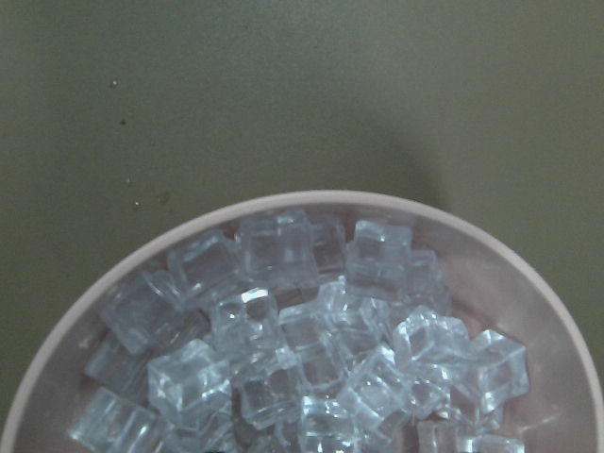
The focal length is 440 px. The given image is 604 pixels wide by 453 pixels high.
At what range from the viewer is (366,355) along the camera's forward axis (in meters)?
0.18

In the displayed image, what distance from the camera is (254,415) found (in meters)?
0.19

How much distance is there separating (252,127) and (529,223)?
6.33 inches

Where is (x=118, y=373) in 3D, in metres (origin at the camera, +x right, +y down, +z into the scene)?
(-0.069, 0.055, 0.163)

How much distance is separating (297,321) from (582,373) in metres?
0.10

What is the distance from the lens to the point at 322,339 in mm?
183

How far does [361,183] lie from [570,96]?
0.12 meters

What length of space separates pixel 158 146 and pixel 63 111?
0.05 m

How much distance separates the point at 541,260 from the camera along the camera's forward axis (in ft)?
0.81

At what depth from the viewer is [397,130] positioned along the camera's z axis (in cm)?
22.7

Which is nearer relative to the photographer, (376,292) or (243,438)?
(376,292)

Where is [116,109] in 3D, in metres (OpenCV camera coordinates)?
(-0.090, -0.055, 0.210)

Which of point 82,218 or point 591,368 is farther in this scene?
point 82,218

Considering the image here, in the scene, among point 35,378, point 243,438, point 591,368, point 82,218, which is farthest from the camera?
point 82,218

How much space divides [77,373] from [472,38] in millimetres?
234

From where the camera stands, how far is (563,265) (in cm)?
24.9

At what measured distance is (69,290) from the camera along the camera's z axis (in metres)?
0.22

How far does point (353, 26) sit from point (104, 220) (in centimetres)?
15.7

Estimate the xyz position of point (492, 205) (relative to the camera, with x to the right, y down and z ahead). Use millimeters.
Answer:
(103, -11, 239)

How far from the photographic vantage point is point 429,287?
6.74 inches

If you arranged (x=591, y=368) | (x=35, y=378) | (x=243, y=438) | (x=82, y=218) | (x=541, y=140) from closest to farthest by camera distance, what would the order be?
(x=35, y=378) → (x=591, y=368) → (x=243, y=438) → (x=82, y=218) → (x=541, y=140)

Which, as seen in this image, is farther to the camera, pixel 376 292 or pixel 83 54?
pixel 83 54

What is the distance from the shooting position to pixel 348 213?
154 mm
